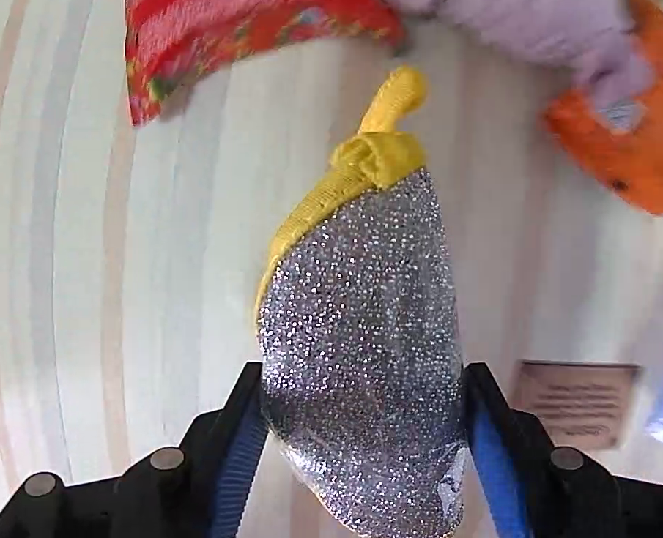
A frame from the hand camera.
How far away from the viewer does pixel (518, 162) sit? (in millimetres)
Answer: Maybe 164 mm.
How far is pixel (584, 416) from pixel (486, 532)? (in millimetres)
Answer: approx 79 mm
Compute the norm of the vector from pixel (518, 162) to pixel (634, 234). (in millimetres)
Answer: approx 67 mm
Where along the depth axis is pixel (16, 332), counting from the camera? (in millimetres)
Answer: 178 mm, roughly.
